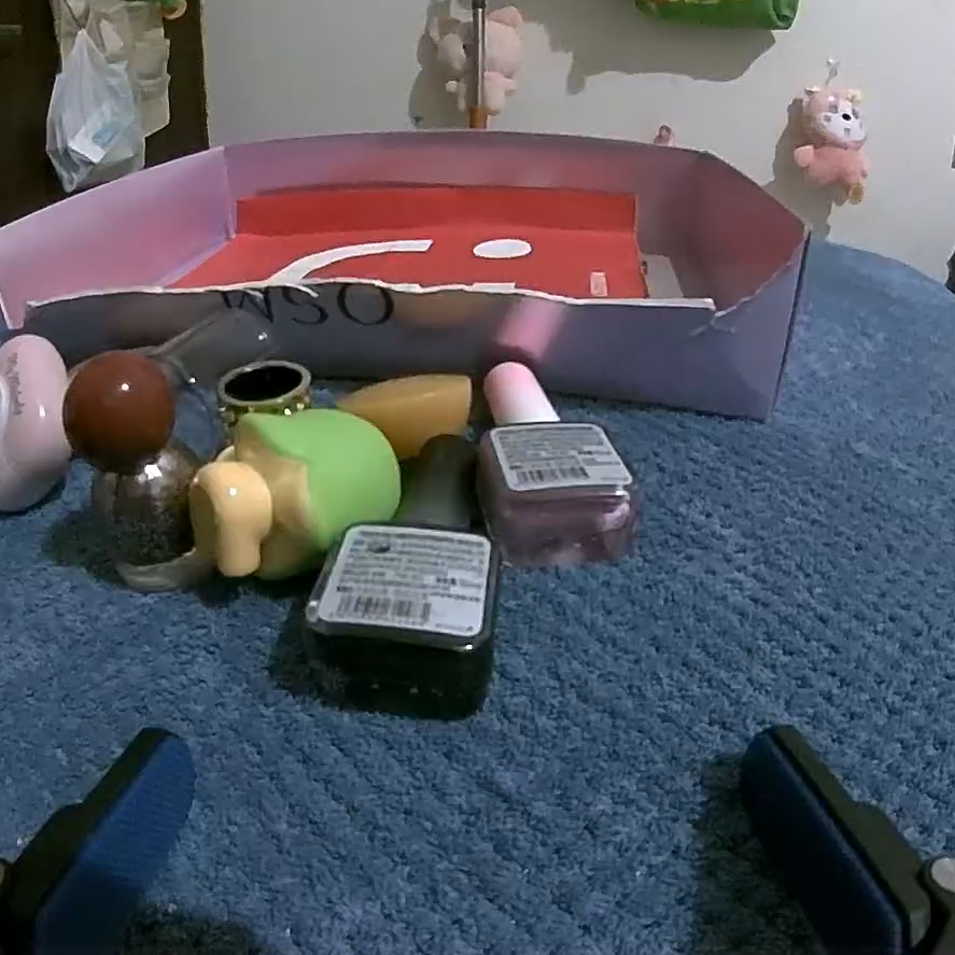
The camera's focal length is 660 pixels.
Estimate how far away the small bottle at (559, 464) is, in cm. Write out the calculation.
Physical size ≈ 3.4 cm
Endpoints: (479, 464), (625, 464)
Apparent size = 625 - 479 = 146 px
Distance = focal length · physical size / apparent size = 660 · 3.4 / 146 = 15.4 cm
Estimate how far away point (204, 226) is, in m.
0.37
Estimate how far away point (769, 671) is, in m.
0.13
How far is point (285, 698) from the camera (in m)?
0.12
